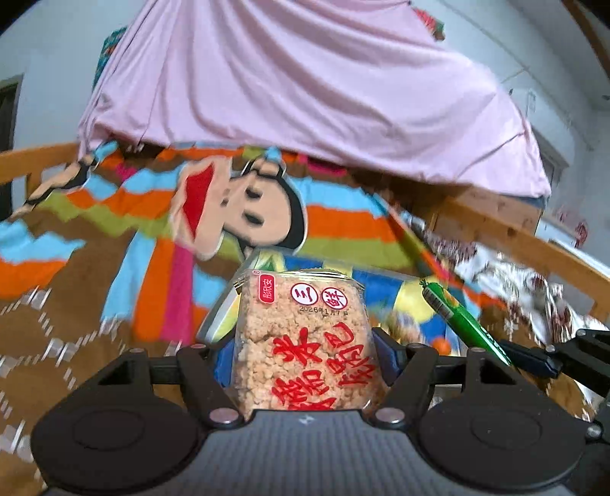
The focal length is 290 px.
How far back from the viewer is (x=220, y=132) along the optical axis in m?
0.69

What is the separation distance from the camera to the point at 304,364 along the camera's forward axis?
0.12 meters

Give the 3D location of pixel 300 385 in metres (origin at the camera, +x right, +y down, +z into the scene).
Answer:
(-0.003, 0.050, 0.109)

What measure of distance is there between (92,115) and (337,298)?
2.776 ft

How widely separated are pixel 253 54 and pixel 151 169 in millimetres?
478

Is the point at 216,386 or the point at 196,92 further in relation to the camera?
the point at 196,92

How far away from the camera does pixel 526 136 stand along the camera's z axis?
722mm

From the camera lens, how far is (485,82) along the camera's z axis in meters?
0.65

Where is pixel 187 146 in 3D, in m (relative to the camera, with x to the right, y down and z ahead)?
(-0.315, -0.310, 0.653)

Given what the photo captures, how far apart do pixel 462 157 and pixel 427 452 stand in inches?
34.71

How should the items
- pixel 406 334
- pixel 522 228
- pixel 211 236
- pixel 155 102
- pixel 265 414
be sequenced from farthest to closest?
pixel 155 102, pixel 522 228, pixel 211 236, pixel 406 334, pixel 265 414

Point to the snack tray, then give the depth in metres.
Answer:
(225, 305), 0.364 metres

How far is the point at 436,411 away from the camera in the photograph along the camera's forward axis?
57mm

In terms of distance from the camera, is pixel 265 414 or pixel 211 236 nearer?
pixel 265 414

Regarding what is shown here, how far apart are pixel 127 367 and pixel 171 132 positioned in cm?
80.0

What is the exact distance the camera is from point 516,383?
62 millimetres

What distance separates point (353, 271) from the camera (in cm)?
50.0

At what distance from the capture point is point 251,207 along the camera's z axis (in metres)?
0.57
